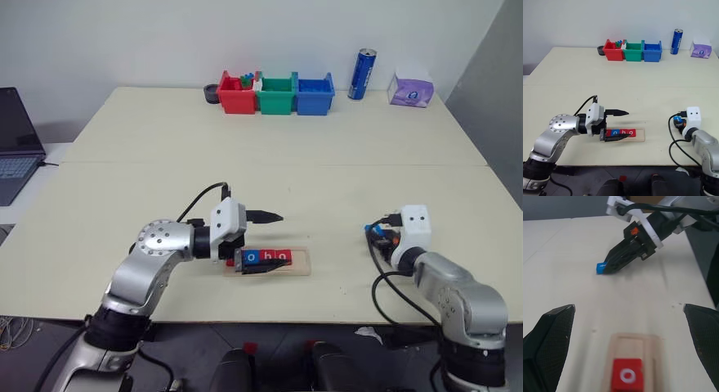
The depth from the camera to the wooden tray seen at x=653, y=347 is 20 centimetres.
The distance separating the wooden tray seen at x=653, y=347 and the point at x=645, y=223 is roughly 18 centimetres.
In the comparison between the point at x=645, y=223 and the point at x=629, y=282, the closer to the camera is the point at x=645, y=223.
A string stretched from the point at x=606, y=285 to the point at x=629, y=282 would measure 4 centimetres.
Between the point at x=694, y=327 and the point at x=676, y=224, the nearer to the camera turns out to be the point at x=694, y=327.
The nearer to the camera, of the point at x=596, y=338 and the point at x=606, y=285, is the point at x=596, y=338.
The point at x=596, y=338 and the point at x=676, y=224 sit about 21 centimetres from each other.
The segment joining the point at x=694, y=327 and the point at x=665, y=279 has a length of 22 centimetres.
